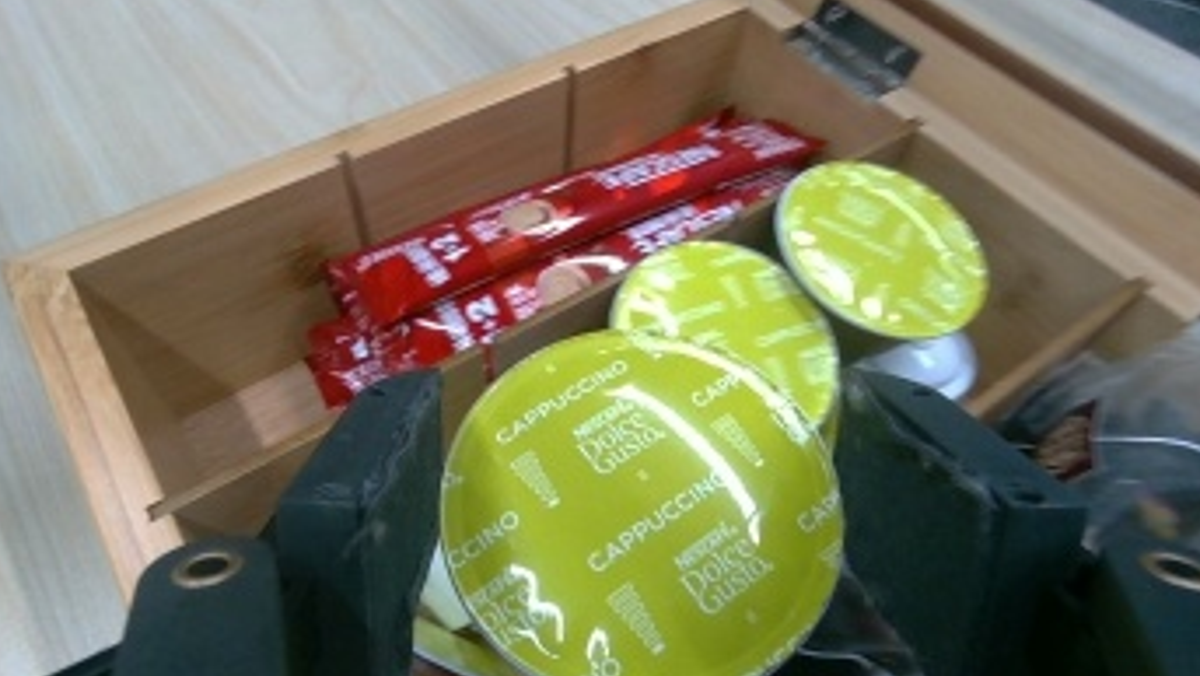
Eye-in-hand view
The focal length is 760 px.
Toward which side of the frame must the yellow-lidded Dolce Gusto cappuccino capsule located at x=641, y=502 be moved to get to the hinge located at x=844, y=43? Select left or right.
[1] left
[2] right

[2]

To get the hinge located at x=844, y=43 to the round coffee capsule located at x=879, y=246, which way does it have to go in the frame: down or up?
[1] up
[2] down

[2]

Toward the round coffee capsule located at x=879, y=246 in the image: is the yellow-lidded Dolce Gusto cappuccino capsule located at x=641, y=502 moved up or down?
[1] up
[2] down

[1]

